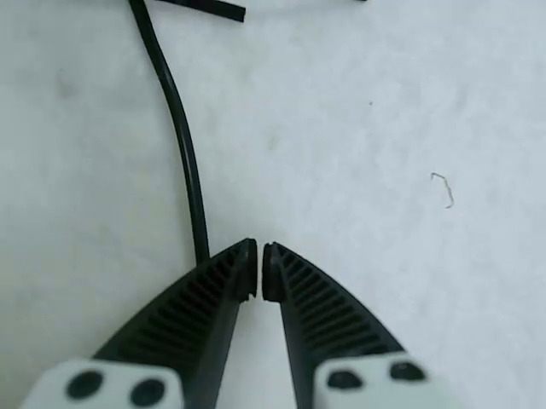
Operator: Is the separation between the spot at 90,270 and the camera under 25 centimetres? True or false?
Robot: True.
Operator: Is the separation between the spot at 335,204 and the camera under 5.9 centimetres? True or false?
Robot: False.
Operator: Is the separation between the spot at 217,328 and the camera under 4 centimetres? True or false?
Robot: False.
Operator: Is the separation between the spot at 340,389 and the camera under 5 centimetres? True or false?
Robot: False.
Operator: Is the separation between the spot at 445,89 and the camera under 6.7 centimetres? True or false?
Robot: False.
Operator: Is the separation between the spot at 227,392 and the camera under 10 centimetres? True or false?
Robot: False.
